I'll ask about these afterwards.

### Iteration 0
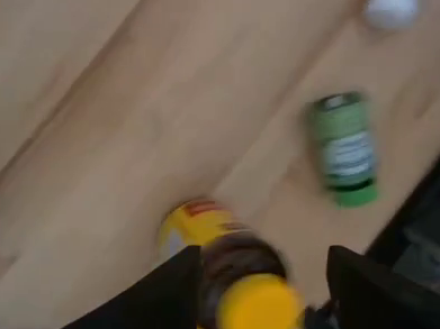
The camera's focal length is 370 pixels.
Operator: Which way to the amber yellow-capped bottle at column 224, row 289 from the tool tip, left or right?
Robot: left

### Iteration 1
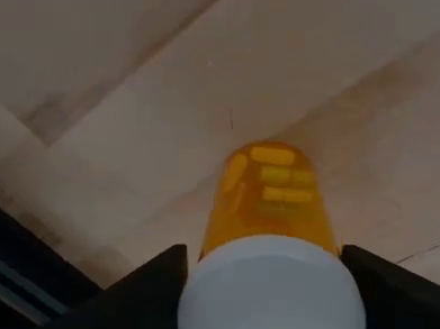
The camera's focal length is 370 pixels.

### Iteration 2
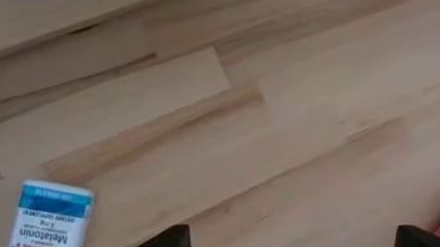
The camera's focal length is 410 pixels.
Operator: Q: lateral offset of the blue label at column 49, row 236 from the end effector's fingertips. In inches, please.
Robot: 7 inches left
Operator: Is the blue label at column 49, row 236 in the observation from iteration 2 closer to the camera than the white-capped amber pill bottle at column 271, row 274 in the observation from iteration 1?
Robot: no
